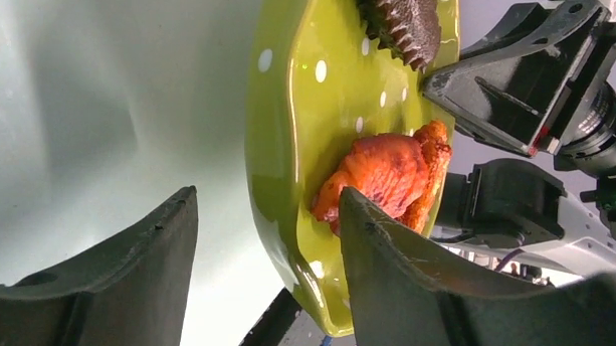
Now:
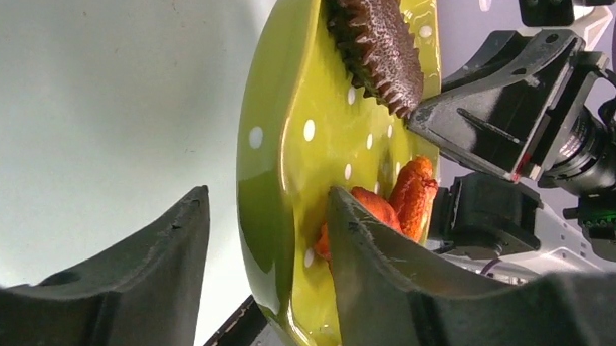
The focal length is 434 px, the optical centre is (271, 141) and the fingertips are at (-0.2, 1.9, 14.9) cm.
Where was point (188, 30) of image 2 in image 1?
[232, 4]
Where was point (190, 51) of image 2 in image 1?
[233, 29]
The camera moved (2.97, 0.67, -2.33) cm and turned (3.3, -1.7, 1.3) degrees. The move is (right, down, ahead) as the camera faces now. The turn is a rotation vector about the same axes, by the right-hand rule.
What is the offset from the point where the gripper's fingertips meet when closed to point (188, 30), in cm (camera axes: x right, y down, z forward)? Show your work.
Same point in image 1: (232, 4)
Lens distortion: small
Without the rotation = (232, 4) rotated by (-3.3, 1.7, -1.3) degrees = (243, 32)
Parallax in x = 243 - 188 = 55 px
Pixels from centre = 243 - 271 = -28 px
Depth = (focal length · move right - pixels from centre · move ahead) / parallax = (434 · 2.97 - (-28) · (-2.33)) / 55 = (1288.98 - 65.24) / 55 = 1223.74 / 55 = 22.2 cm
Right of the camera = (x - centre x) · depth / focal length = (188 - 271) · 22.2 / 434 = -4.2 cm
Down from the camera = (y - centre y) · depth / focal length = (30 - 141) · 22.2 / 434 = -5.7 cm
From the fingertips = (right, down, depth) - fingertips = (-4.2, -5.7, 22.2) - (-0.2, 1.9, 14.9) = (-4.0, -7.6, 7.3) cm
Between the fingers? no
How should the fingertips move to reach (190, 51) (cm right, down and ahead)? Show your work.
Same point in image 1: (233, 29)
Lens distortion: small
Without the rotation = (233, 29) rotated by (-3.3, 1.7, -1.3) degrees = (244, 56)
Parallax in x = 244 - 190 = 54 px
Pixels from centre = 244 - 271 = -27 px
Depth = (focal length · move right - pixels from centre · move ahead) / parallax = (434 · 2.97 - (-27) · (-2.33)) / 54 = (1288.98 - 62.91) / 54 = 1226.07 / 54 = 22.7 cm
Right of the camera = (x - centre x) · depth / focal length = (190 - 271) · 22.7 / 434 = -4.2 cm
Down from the camera = (y - centre y) · depth / focal length = (51 - 141) · 22.7 / 434 = -4.7 cm
From the fingertips = (right, down, depth) - fingertips = (-4.2, -4.7, 22.7) - (-0.2, 1.9, 14.9) = (-4.0, -6.6, 7.8) cm
Between the fingers? no
